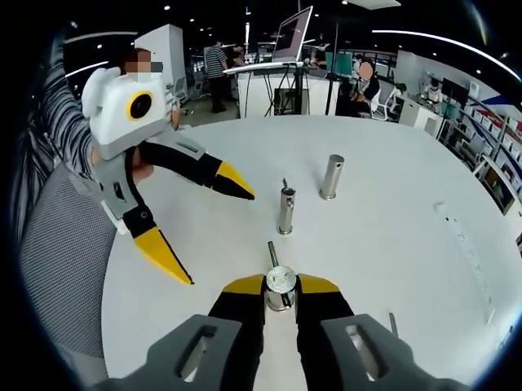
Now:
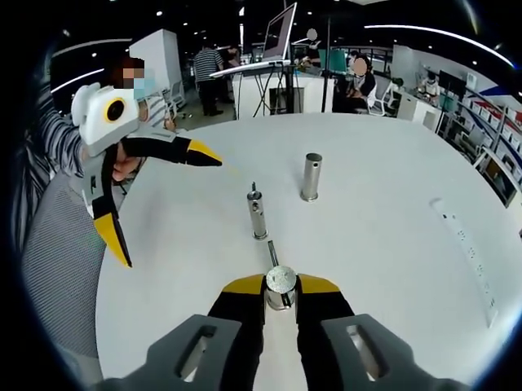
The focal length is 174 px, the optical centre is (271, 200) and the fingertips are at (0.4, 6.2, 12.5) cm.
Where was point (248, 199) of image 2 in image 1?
[282, 194]
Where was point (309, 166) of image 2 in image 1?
[332, 166]
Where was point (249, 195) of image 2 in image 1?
[283, 191]
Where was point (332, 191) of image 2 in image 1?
[344, 192]
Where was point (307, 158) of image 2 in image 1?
[331, 159]
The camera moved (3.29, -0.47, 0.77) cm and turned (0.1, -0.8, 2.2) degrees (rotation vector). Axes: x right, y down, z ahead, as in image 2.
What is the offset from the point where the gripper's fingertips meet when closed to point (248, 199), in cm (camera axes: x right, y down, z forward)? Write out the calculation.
Same point in image 1: (282, 194)
Lens distortion: small
Without the rotation = (282, 194) rotated by (-0.1, 0.8, -2.2) degrees = (284, 194)
Shift in x = 284 - 248 = 36 px
Pixels from centre = 284 - 271 = 13 px
Depth = (focal length * move right - pixels from centre * move ahead) / shift = (174 * 3.29 - 13 * 0.77) / 36 = (572.46 - 10.01) / 36 = 562.45 / 36 = 15.6 cm
Right of the camera = (x - centre x) * depth / focal length = (248 - 271) * 15.6 / 174 = -2.1 cm
Down from the camera = (y - centre y) * depth / focal length = (199 - 200) * 15.6 / 174 = -0.1 cm
Offset = (right, down, depth) - fingertips = (-2.1, -0.1, 15.6) - (0.4, 6.2, 12.5) = (-2.5, -6.3, 3.1) cm
Between the fingers? no
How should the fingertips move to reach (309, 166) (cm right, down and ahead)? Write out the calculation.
Same point in image 1: (332, 166)
Lens distortion: too large to triangulate
Estimated depth ~ 20.1 cm
Right of the camera = (x - centre x) * depth / focal length = (309 - 271) * 20.1 / 174 = 4.4 cm
Down from the camera = (y - centre y) * depth / focal length = (166 - 200) * 20.1 / 174 = -3.9 cm
Offset = (right, down, depth) - fingertips = (4.4, -3.9, 20.1) - (0.4, 6.2, 12.5) = (4.0, -10.1, 7.6) cm
Between the fingers? no
